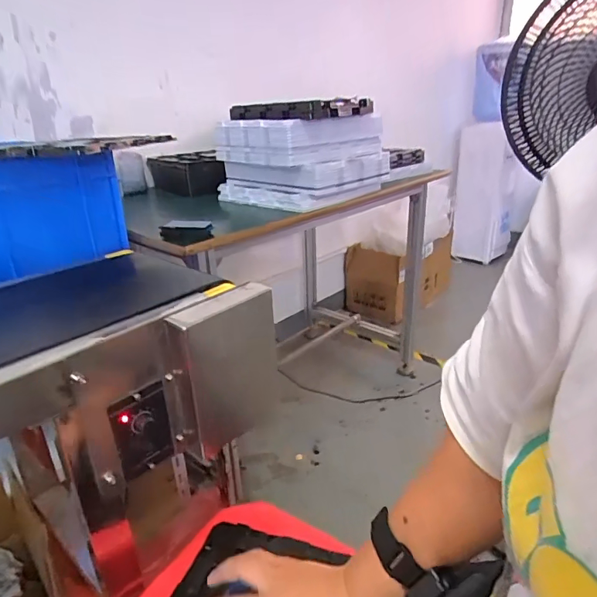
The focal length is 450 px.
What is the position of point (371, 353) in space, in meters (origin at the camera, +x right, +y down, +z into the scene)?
(0.321, 0.239, 1.991)

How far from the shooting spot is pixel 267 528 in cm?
53.8

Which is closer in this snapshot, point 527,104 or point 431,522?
point 431,522

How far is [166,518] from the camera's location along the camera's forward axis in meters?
1.17

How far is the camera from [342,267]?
7.047ft

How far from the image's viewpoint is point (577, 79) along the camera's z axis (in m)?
0.71

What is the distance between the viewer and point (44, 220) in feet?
2.28

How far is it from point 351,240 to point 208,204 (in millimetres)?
1023

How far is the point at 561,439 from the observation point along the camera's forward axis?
0.20 m

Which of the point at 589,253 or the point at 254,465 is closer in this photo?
the point at 589,253

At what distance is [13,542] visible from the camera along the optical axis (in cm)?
82.9

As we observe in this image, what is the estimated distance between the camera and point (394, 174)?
1.34 meters

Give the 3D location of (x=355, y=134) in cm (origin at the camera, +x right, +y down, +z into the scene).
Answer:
(13.7, -39.6, 109.2)

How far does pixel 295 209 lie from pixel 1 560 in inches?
33.45

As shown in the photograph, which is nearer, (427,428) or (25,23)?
(25,23)

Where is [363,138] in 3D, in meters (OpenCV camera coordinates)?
(0.160, -0.396, 1.124)

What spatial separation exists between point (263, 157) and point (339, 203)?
0.673 ft

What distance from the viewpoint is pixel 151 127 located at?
146.8 centimetres

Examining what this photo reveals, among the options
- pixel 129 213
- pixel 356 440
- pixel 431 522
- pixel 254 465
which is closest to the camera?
pixel 431 522

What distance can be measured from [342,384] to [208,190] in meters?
0.87

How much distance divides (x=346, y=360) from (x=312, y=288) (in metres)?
0.37

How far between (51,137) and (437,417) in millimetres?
1368

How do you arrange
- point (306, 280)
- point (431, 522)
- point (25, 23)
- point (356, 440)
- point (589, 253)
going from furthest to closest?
point (306, 280)
point (356, 440)
point (25, 23)
point (431, 522)
point (589, 253)
